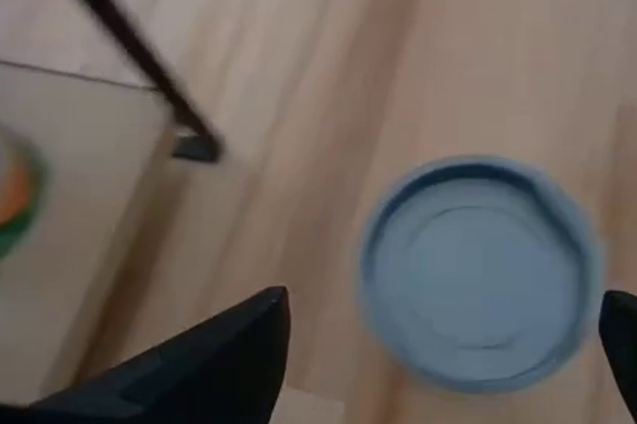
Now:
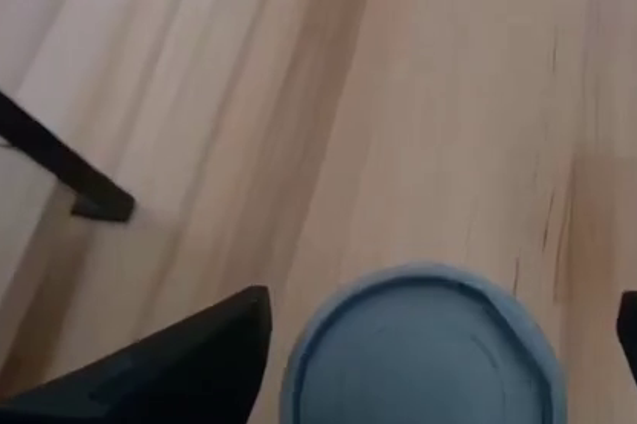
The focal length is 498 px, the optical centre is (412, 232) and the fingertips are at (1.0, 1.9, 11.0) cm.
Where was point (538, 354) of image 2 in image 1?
[578, 235]
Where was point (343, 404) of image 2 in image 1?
[406, 270]
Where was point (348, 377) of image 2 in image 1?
[410, 250]
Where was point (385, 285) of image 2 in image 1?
[444, 174]
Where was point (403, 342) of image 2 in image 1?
[455, 220]
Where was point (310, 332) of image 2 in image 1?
[377, 211]
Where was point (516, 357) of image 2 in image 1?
[558, 239]
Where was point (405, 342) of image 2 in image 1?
[456, 220]
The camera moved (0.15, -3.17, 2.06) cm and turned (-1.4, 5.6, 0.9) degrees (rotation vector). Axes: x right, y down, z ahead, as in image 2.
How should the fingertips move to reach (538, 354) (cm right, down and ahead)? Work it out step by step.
Same point in image 1: (578, 235)
Lens distortion: small
Without the rotation = (578, 235) rotated by (1.4, -5.6, -0.9) degrees = (525, 221)
Parallax in y = 221 - 354 = -133 px
Pixels from centre = 221 - 232 = -11 px
Depth = (focal length * move down - pixels from centre * move ahead) / parallax = (498 * (-3.17) - (-11) * 2.06) / (-133) = (-1578.66 - (-22.66)) / (-133) = -1556 / (-133) = 11.7 cm
Right of the camera = (x - centre x) * depth / focal length = (538 - 412) * 11.7 / 498 = 3.0 cm
Down from the camera = (y - centre y) * depth / focal length = (354 - 232) * 11.7 / 498 = 2.9 cm
From the fingertips = (right, down, depth) - fingertips = (3.0, 2.9, 11.7) - (1.0, 1.9, 11.0) = (2.0, 1.0, 0.7) cm
Is that point where the fingertips would close? maybe
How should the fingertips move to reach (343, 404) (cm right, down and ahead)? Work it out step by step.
Same point in image 1: (406, 270)
Lens distortion: small
Without the rotation = (406, 270) rotated by (1.4, -5.6, -0.9) degrees = (358, 258)
Parallax in y = 258 - 404 = -146 px
Pixels from centre = 258 - 232 = 26 px
Depth = (focal length * move down - pixels from centre * move ahead) / parallax = (498 * (-3.17) - 26 * 2.06) / (-146) = (-1578.66 - 53.56) / (-146) = -1632.22 / (-146) = 11.2 cm
Right of the camera = (x - centre x) * depth / focal length = (343 - 412) * 11.2 / 498 = -1.6 cm
Down from the camera = (y - centre y) * depth / focal length = (404 - 232) * 11.2 / 498 = 3.9 cm
From the fingertips = (right, down, depth) - fingertips = (-1.6, 3.9, 11.2) - (1.0, 1.9, 11.0) = (-2.6, 2.0, 0.2) cm
Is that point where the fingertips would close? no
